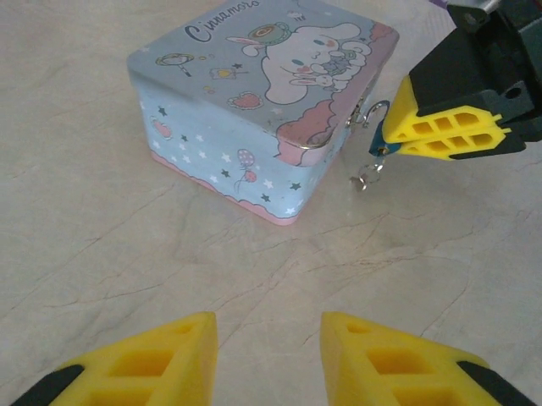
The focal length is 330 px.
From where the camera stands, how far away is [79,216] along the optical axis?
0.692 ft

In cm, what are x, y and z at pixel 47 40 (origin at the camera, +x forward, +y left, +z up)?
(32.7, 21.7, 16.3)

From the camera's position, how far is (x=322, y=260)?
0.698ft

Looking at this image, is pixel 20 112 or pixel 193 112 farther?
pixel 20 112

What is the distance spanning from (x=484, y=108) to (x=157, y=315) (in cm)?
19.9

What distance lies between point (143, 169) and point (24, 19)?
25.9 centimetres

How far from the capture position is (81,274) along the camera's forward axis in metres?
0.19

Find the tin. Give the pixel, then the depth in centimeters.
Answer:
(255, 111), 17.7 centimeters

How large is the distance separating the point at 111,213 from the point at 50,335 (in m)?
0.08

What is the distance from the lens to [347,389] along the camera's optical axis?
6.7cm

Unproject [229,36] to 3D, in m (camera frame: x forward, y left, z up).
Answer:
(0.222, 0.025, 0.113)

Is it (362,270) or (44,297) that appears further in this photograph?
(362,270)

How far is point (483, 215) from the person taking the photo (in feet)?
0.83

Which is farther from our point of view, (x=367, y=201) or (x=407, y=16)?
(x=407, y=16)

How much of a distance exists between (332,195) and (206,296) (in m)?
0.12

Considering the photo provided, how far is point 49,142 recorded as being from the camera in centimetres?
24.6

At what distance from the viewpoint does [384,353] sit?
0.07 m

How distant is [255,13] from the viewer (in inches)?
9.71
